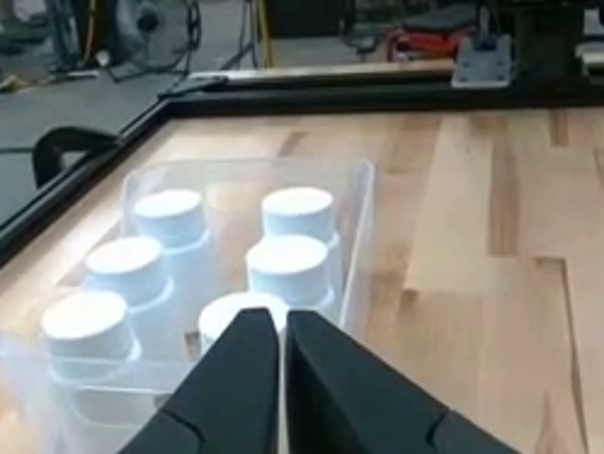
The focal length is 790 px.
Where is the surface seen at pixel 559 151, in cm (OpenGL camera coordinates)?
(15.9, 4.8, -51.4)

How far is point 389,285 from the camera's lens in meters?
0.406

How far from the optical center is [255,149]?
22.22 inches

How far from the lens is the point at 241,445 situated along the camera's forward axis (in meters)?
0.068

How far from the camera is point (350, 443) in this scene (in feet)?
0.239

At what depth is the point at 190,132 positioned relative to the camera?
60.5cm

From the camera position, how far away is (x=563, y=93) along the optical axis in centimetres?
59.1

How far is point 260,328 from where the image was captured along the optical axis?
98 millimetres

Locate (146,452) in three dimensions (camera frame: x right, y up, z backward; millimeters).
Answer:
(-13, -19, -66)

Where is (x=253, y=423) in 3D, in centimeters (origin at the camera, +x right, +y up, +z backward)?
(-0.5, -1.8, -7.2)

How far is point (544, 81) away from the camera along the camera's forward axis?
599 millimetres

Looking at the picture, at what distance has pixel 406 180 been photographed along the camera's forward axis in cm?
50.1
